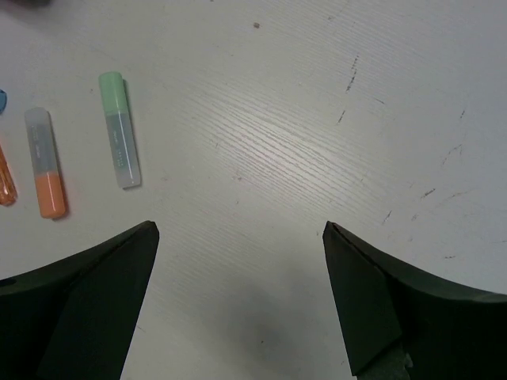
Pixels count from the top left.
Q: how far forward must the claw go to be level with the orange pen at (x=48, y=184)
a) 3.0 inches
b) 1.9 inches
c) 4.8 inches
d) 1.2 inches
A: c
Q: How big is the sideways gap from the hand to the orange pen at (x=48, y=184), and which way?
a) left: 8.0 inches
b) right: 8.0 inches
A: a
